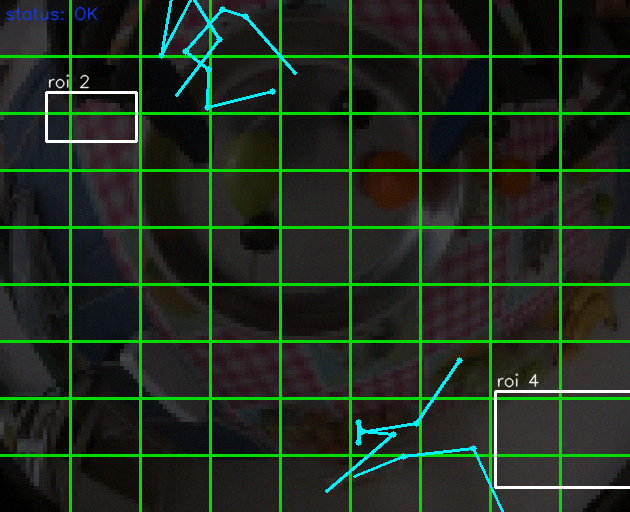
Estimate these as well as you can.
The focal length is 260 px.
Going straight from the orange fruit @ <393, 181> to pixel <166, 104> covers 0.130 m.
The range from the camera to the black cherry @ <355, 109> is 0.141 m.
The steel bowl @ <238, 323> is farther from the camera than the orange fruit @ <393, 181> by 0.034 m.
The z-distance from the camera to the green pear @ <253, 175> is 0.139 m.
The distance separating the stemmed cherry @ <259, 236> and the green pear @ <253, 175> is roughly 0.044 m.
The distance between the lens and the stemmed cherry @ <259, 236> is 0.169 m.
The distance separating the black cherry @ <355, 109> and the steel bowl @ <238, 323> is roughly 0.171 m.
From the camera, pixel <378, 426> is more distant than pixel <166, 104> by 0.225 m.
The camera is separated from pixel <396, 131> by 0.166 m.
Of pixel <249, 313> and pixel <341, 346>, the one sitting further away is pixel <341, 346>.
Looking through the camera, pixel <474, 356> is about 0.288 m away.
